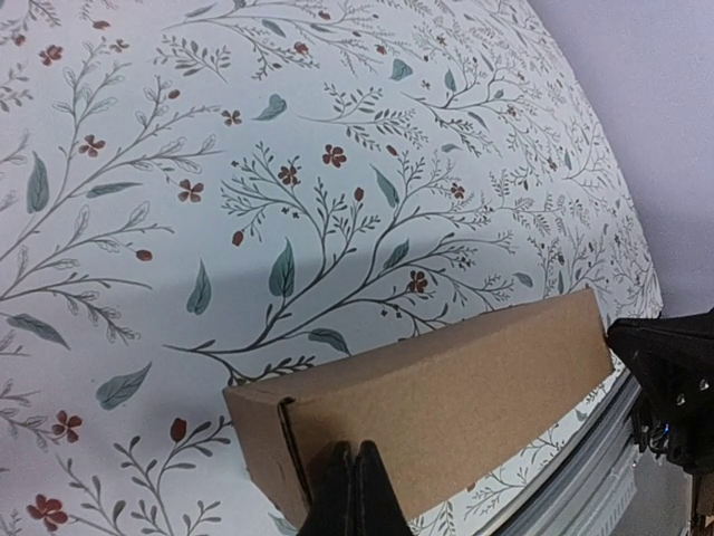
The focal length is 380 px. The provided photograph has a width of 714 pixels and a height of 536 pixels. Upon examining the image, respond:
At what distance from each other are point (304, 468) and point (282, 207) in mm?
148

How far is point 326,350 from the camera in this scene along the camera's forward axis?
19.9 cm

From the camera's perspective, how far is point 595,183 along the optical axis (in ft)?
1.419

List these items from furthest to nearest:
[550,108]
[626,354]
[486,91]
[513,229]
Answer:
[550,108] → [486,91] → [513,229] → [626,354]

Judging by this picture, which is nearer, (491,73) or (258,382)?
(258,382)

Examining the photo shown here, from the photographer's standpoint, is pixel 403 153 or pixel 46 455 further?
pixel 403 153

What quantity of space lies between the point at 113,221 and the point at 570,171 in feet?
1.504

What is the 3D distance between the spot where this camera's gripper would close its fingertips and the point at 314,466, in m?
0.011

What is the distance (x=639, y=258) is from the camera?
465 mm

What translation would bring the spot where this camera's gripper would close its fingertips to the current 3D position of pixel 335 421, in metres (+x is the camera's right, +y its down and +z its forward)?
(-0.005, -0.010, 0.005)

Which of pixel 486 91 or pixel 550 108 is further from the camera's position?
pixel 550 108

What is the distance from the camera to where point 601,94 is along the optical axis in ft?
1.800

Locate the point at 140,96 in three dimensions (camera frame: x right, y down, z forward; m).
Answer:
(-0.123, -0.095, 0.181)

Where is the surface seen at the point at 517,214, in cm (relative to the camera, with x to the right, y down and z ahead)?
(14.5, -4.2, 31.4)

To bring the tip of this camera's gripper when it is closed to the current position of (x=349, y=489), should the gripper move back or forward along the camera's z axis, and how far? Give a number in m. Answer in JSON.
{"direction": "back", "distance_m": 0.022}

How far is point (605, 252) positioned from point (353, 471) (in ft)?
1.464

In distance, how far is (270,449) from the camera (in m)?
0.110

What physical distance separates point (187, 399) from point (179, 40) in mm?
215

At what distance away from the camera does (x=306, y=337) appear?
196 millimetres

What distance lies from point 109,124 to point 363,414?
193 mm

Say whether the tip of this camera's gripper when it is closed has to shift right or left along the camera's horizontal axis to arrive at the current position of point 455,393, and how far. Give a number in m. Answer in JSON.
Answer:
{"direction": "right", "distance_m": 0.033}

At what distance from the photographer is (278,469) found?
0.355 ft

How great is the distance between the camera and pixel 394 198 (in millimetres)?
249

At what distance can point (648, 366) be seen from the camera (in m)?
0.162

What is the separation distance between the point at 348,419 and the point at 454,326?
138 mm

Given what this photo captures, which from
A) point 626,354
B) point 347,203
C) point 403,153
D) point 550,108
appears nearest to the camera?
point 626,354

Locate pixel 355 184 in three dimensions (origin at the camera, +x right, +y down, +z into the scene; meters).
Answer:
(0.001, -0.049, 0.237)
